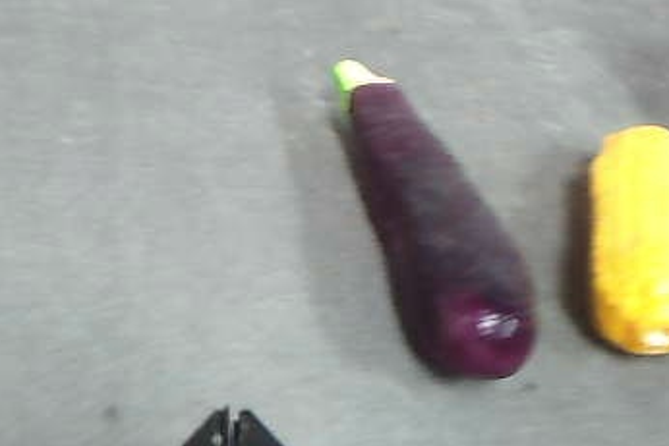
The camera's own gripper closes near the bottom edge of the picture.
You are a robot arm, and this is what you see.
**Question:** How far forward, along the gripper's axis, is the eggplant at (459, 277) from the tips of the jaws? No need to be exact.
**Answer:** 16 centimeters.

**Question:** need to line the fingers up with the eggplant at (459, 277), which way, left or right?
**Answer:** Right.

